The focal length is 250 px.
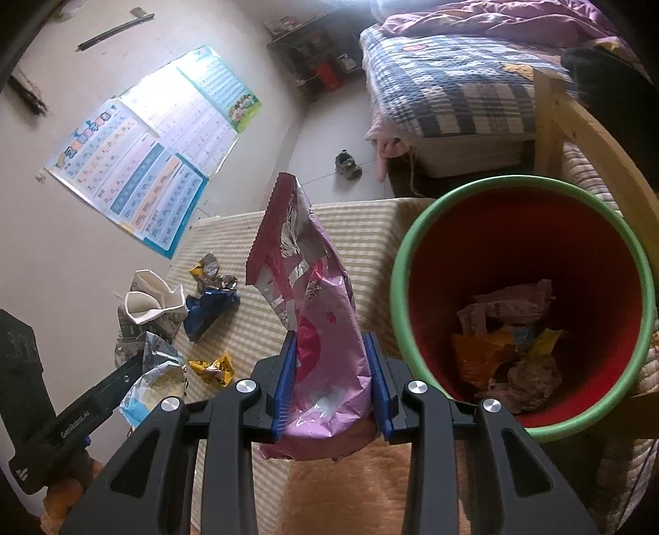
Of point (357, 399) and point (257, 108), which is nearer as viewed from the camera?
point (357, 399)

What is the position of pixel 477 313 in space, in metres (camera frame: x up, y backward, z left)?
(-0.052, -0.323, -0.216)

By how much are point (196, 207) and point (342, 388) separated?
38.78 inches

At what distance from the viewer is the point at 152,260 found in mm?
683

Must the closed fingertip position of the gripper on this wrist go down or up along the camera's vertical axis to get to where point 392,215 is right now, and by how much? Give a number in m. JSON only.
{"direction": "up", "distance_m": 0.111}

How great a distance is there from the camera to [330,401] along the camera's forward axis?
0.096m

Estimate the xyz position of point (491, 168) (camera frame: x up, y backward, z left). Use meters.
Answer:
(0.205, -0.371, -0.303)

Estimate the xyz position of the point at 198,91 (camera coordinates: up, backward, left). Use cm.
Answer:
(91.1, -85.8, 63.9)

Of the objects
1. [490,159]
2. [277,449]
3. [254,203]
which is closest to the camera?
[277,449]

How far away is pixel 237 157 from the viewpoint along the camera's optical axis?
109.2cm

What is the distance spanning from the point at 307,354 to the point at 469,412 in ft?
0.230

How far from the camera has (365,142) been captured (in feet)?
3.860

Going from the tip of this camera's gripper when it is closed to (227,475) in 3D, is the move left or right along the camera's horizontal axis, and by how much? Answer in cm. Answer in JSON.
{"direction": "left", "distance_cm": 2.5}

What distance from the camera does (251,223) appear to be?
0.438 metres

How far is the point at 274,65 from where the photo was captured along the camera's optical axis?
1.492m

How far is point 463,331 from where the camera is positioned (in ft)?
1.100

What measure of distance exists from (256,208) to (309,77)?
158.2 centimetres

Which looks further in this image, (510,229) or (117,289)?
(117,289)

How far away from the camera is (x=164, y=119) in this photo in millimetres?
712

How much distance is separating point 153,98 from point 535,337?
135.6 centimetres

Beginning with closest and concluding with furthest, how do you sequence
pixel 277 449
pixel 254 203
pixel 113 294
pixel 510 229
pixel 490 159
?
pixel 277 449
pixel 510 229
pixel 490 159
pixel 113 294
pixel 254 203

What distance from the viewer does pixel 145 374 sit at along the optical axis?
4.57 inches

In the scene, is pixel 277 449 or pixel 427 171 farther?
pixel 427 171

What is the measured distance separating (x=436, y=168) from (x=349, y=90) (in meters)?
1.873

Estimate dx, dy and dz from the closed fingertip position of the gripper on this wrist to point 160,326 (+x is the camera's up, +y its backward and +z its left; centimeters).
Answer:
(0.2, -1.8, 12.1)

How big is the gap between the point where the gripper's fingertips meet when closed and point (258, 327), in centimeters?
20.4

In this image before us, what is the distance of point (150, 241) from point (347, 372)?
2.796ft
